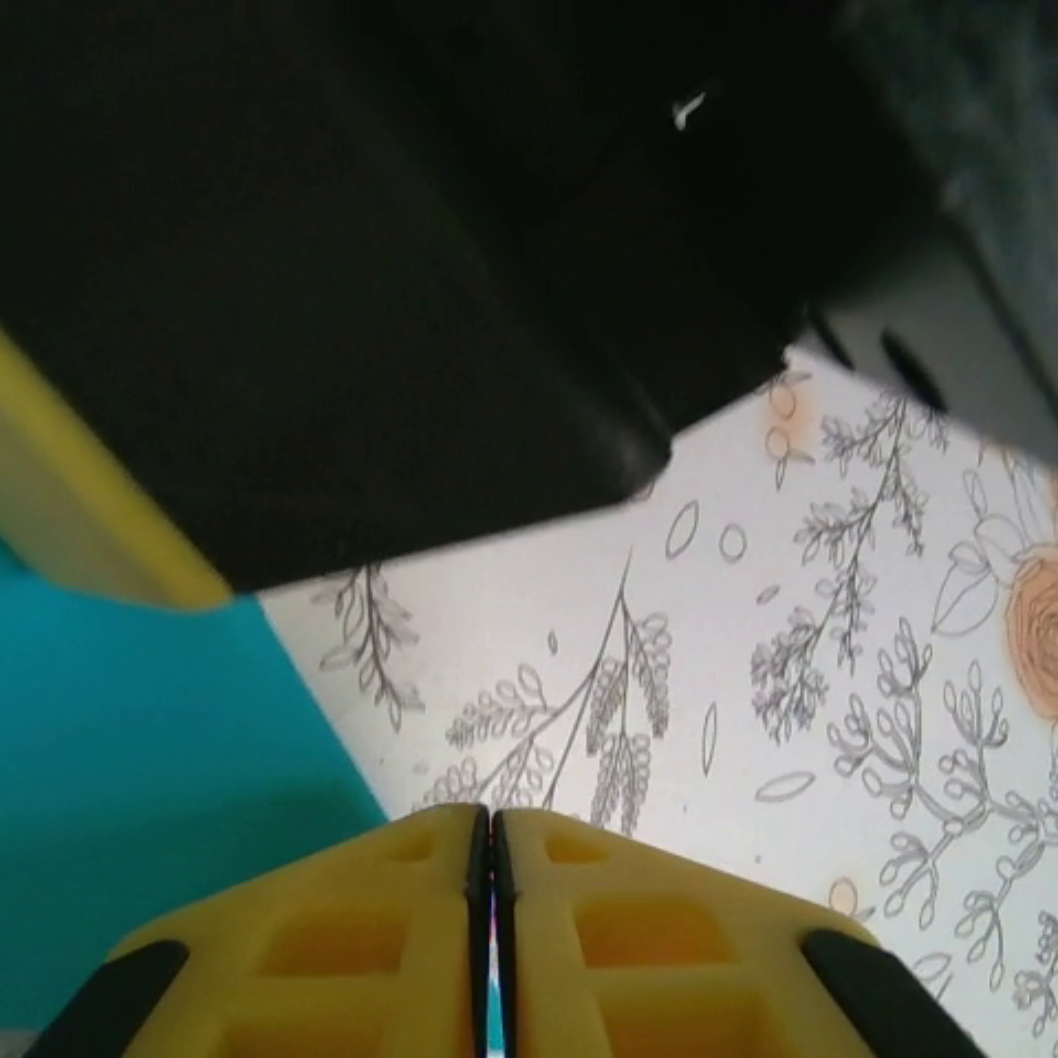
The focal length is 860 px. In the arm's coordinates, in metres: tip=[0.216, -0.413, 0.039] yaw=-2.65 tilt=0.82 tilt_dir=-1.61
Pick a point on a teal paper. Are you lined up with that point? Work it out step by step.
Teal paper: at (18, 765)
Going straight down, the gripper lands at: (416, 827)
Error right in the picture ≈ -0.047 m
Error up in the picture ≈ 0.009 m
Picture right, in the arm's axes = (cos(yaw), sin(yaw)) = (cos(-2.65), sin(-2.65)) = (-0.882, -0.472)
Picture up, in the arm's axes = (-sin(yaw), cos(yaw)) = (0.472, -0.882)
Move = error right × picture right + error up × picture up = -0.047 × (-0.882, -0.472) + 0.009 × (0.472, -0.882) = (0.046, 0.014) m
Target = tip + move = (0.216, -0.413) + (0.046, 0.014) = (0.262, -0.399) m
Distance to move = √(0.046² + 0.014²) = 0.048 m
Lined up (within 0.02 m)? 0.048 ≥ 0.02, so no
